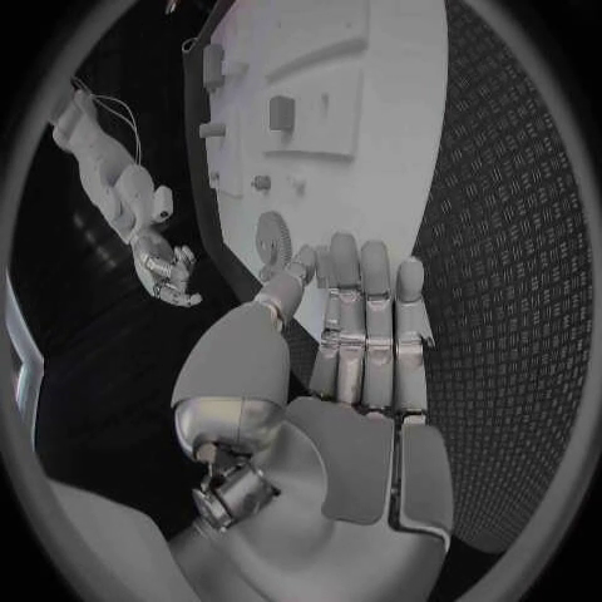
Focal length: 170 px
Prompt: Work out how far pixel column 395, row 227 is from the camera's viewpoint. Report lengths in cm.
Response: ~9.3 cm.

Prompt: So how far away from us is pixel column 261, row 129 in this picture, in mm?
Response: ~142 mm.

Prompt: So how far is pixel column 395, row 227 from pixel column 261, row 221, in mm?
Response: ~147 mm.

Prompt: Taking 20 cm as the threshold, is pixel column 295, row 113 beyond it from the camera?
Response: Nope.

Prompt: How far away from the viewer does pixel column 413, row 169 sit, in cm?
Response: ~7.2 cm.

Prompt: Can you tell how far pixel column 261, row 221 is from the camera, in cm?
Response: ~18.7 cm.

